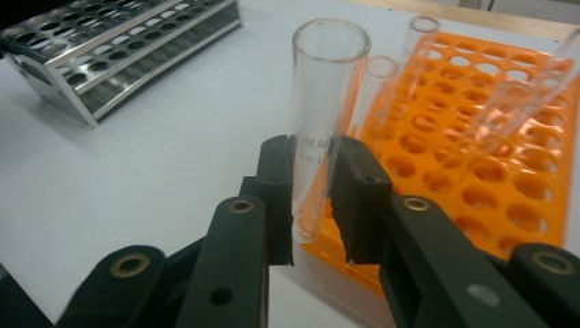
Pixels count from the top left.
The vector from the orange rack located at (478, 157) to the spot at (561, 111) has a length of 0.076 m.
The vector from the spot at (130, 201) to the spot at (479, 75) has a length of 0.292 m.
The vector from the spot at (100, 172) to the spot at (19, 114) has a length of 0.154 m.
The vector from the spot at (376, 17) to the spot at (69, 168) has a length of 0.406 m.
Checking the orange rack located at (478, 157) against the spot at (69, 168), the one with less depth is the orange rack located at (478, 157).
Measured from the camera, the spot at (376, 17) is 0.409 m away.
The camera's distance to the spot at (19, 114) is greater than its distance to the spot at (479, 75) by 0.088 m.
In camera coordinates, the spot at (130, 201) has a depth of 0.236 m.
